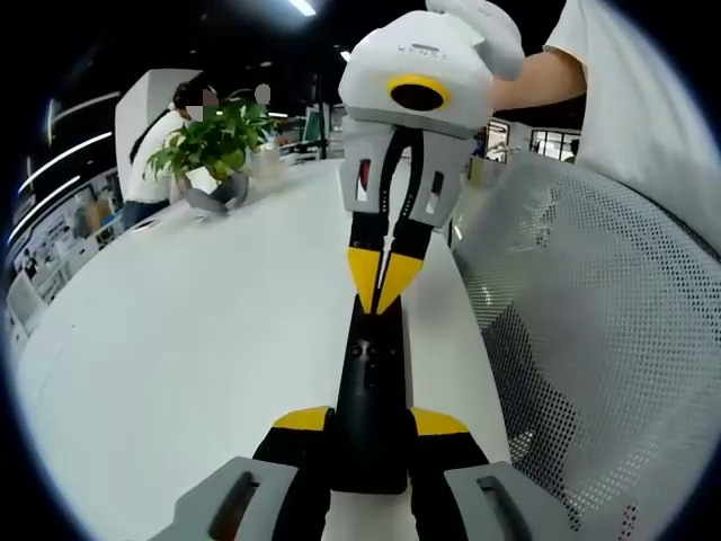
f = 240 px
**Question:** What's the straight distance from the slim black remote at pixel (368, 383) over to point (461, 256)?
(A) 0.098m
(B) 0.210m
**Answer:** (B)

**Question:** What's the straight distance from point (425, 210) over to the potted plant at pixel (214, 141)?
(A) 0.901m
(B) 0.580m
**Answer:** (B)

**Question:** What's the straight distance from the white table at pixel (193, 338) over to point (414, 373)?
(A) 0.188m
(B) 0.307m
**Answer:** (A)

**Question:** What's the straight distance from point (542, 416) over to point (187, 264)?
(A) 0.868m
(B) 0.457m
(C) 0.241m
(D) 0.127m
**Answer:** (B)

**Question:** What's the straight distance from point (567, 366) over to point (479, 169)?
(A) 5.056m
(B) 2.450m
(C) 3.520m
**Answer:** (A)

